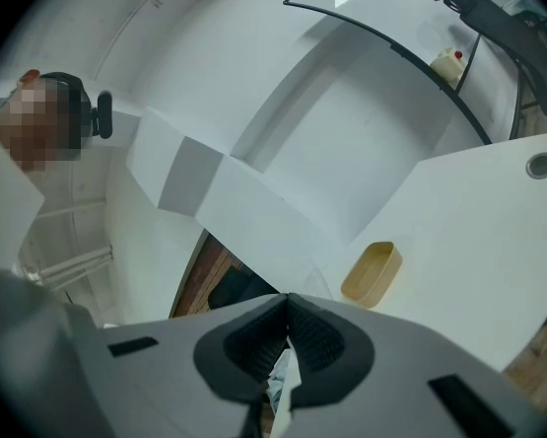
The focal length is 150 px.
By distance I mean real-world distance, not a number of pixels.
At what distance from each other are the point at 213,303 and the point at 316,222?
80.8 centimetres

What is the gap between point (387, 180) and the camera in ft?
2.041

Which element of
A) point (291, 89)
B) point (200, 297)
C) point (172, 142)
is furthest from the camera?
point (200, 297)

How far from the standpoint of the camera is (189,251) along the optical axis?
3.103 feet

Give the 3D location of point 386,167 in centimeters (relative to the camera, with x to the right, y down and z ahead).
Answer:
(57.2, -27.1, 61.2)

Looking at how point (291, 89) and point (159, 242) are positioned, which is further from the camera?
point (159, 242)

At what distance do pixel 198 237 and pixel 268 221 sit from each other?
1.691ft

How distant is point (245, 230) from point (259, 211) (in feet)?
0.399

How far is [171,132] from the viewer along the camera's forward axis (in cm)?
58.0

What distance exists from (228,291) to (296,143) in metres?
0.944

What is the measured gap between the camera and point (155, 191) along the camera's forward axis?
0.669 metres

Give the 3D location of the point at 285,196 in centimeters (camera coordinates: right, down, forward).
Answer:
(5.3, -10.1, 66.9)

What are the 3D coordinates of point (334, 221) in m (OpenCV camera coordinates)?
(0.324, 0.012, 0.747)

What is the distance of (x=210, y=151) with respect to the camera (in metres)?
0.644

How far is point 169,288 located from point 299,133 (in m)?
1.569

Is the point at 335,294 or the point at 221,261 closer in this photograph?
the point at 335,294

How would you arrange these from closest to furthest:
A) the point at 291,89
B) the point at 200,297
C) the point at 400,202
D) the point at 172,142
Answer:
the point at 400,202 → the point at 172,142 → the point at 291,89 → the point at 200,297

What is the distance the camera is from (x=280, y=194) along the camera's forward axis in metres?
0.644

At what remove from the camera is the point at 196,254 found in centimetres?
100.8

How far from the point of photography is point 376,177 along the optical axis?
0.638 meters

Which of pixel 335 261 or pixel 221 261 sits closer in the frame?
pixel 335 261

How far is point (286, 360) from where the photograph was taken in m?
0.602

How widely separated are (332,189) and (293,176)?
8.71 inches
